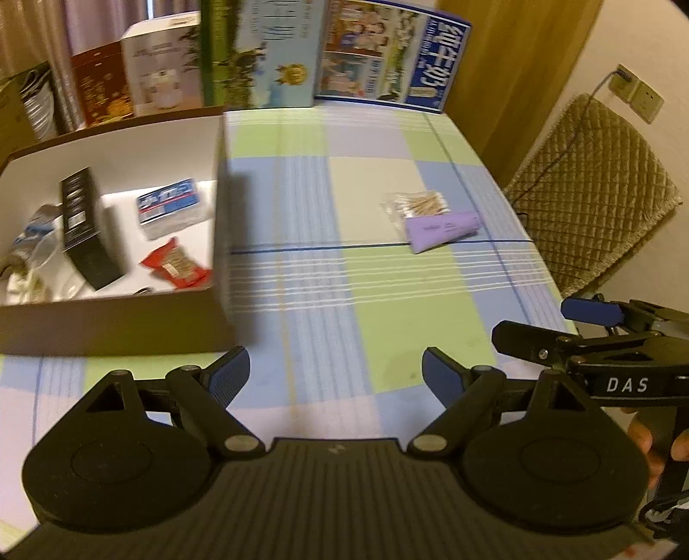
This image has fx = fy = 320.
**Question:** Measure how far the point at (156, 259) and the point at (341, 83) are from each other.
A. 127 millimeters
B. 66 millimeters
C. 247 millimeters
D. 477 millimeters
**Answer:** D. 477 millimeters

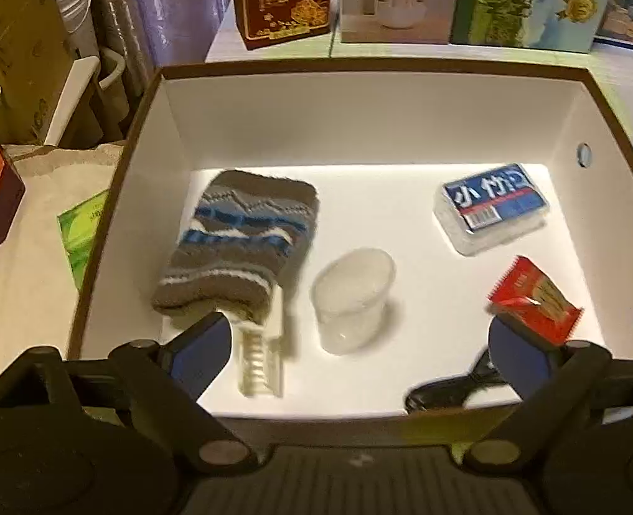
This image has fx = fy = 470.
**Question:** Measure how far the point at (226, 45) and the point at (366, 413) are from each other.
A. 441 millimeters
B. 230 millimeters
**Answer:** A. 441 millimeters

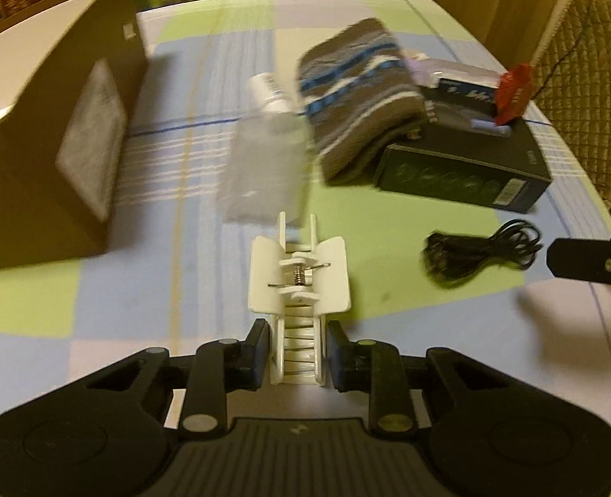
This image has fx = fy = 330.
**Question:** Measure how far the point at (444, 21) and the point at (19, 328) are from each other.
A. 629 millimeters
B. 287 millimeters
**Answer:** A. 629 millimeters

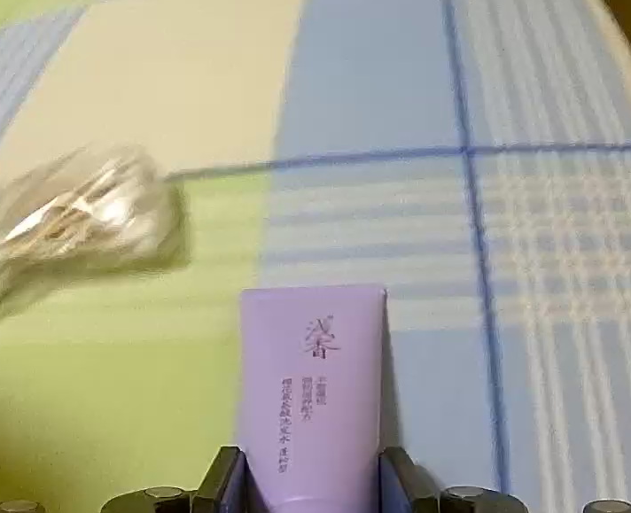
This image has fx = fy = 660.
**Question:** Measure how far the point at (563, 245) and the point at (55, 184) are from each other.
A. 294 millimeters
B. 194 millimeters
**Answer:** B. 194 millimeters

